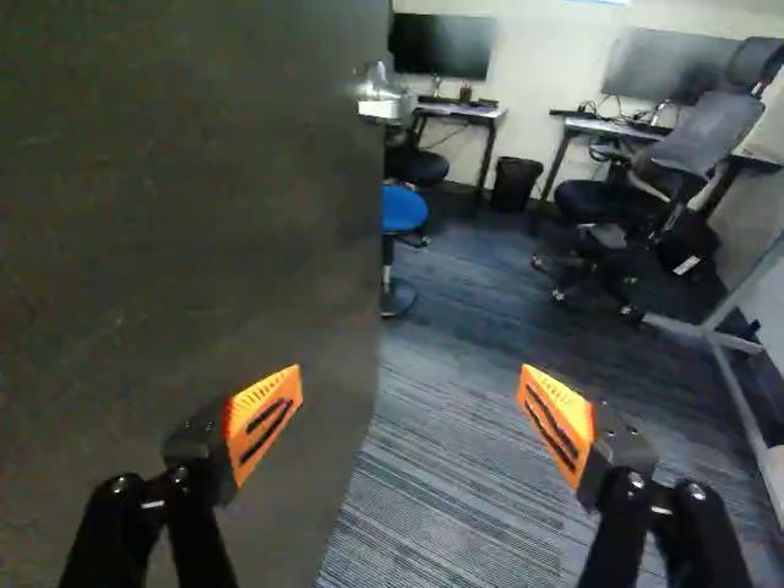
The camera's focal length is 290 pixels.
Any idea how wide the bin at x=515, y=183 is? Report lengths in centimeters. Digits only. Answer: 32.1
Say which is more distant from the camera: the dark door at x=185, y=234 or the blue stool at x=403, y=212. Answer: blue stool
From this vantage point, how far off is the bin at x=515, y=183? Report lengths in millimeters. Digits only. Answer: 2480
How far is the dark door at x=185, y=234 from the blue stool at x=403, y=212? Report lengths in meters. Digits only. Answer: 1.091
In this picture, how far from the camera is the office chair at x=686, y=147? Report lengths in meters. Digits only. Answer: 1.336
